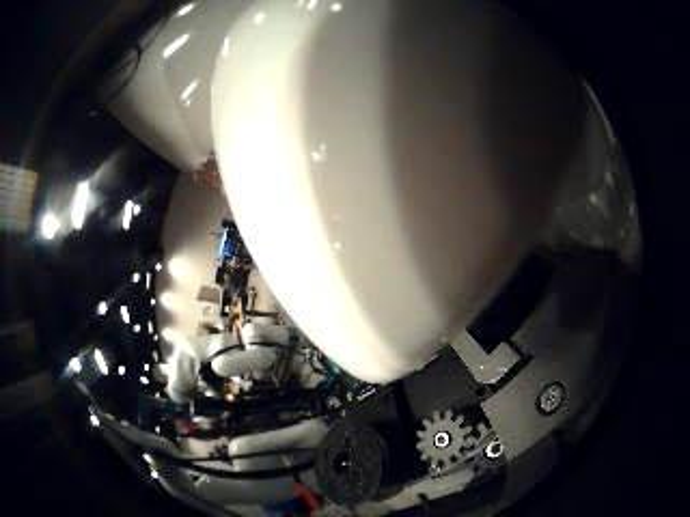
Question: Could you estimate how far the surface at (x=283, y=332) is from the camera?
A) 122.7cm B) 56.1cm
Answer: B

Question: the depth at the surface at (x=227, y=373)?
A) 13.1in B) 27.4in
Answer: A

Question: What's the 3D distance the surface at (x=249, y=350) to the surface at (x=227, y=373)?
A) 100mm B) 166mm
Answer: A

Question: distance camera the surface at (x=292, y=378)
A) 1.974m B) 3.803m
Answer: A

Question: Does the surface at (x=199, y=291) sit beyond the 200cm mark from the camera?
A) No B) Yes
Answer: B

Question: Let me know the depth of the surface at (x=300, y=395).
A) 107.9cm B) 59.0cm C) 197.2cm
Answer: B

